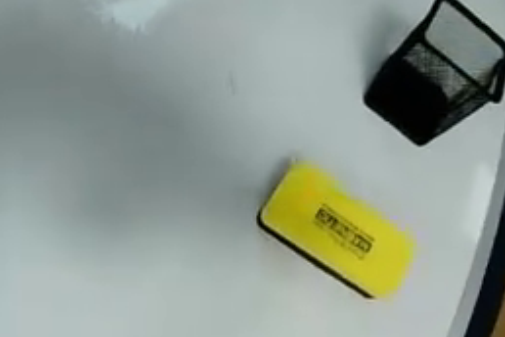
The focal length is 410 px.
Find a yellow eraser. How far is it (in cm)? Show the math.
Position in the image: (331, 228)
Endpoints: (277, 189), (404, 274)
Apparent size = √((404 - 277)² + (274 - 189)²) = 153 px
Real size ≈ 10.9 cm
Distance from the camera = focal length × real size / apparent size = 410 × 10.9 / 153 = 29.2 cm
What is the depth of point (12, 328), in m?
0.223
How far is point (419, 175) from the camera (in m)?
0.341
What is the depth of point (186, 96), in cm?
30.5
